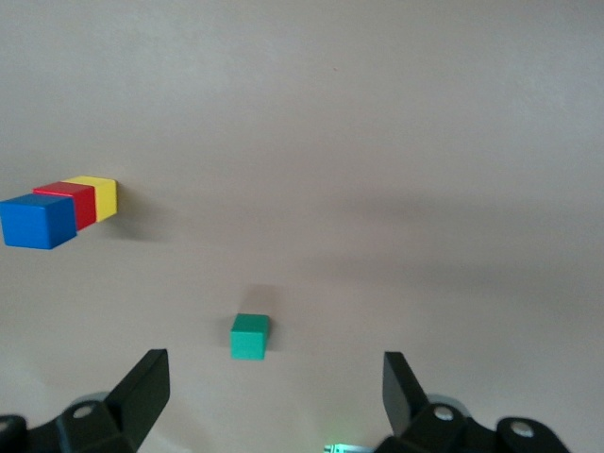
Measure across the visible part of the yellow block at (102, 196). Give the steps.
Physical size ≈ 6.4 cm
Opposite edges: (84, 175), (115, 212)
Apparent size = √((115 - 84)² + (212 - 175)²) = 48 px
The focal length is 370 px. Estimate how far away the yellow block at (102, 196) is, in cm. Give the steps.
Distance = focal length × physical size / apparent size = 370 × 6.4 / 48 = 49.3 cm
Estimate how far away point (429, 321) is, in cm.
57.1
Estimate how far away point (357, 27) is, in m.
0.45
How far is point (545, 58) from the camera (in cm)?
45.1
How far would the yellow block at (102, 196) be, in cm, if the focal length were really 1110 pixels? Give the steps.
Distance = focal length × physical size / apparent size = 1110 × 6.4 / 48 = 148.0 cm
